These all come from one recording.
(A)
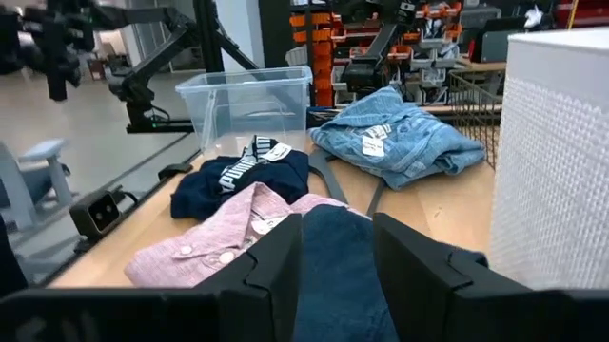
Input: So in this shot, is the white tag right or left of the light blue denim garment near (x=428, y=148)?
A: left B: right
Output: A
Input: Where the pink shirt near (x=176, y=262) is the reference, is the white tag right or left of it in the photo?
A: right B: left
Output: A
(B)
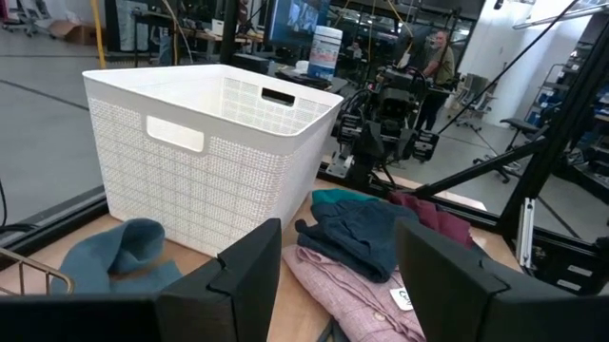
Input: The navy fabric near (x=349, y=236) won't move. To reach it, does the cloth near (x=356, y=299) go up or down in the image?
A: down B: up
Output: B
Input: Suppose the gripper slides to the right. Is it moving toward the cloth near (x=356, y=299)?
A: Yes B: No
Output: A
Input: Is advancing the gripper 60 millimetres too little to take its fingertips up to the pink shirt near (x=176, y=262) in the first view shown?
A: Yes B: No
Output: A
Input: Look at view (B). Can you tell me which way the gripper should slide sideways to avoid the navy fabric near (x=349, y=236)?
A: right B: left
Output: B
